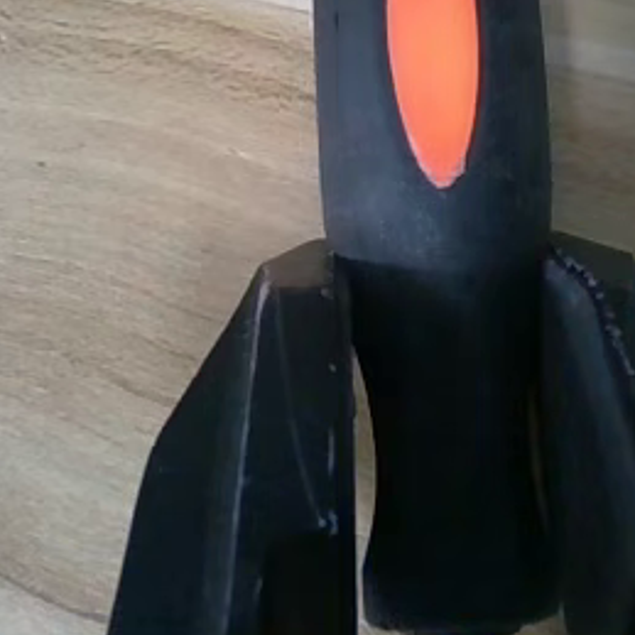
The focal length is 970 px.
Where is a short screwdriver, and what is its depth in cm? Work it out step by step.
Location: (425, 11)
Edges: (342, 258), (542, 248)
Size in pixels = √((542 - 342)² + (258 - 248)²) = 200 px
True size ≈ 1.9 cm
Distance from the camera = focal length · true size / size in pixels = 970 · 1.9 / 200 = 9.2 cm
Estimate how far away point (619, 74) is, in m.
0.120
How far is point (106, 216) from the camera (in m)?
0.121
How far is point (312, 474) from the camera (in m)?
0.067
